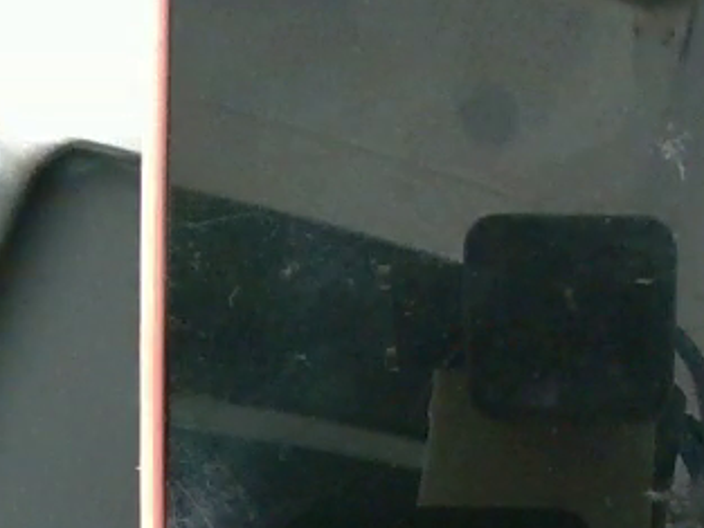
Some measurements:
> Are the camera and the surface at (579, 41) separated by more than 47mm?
yes
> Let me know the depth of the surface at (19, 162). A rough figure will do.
227mm
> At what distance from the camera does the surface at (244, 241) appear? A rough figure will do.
88mm
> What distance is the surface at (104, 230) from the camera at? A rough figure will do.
212mm
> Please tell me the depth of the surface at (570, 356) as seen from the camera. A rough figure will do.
81mm
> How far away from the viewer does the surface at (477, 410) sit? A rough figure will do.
82mm
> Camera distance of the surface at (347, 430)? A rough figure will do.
85mm
